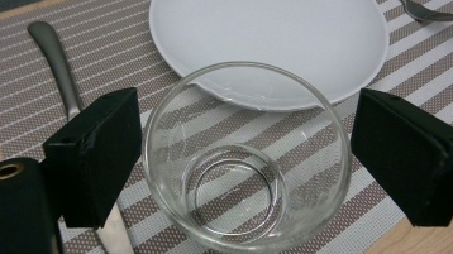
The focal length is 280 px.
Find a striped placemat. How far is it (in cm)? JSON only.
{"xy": [439, 72], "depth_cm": 23.4}
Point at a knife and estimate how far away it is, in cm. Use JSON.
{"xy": [111, 233], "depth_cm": 15.5}
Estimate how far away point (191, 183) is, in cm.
16.7
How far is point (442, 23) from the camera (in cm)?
26.9
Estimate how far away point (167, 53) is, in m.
0.21
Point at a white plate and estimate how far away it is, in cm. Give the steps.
Location: (286, 15)
Opposite edges: (152, 1), (387, 42)
Apparent size = sqrt((387 - 152)^2 + (42 - 1)^2) = 239 px
Actual size: about 20.1 cm
Distance from the camera = focal length * actual size / apparent size = 280 * 20.1 / 239 = 23.5 cm
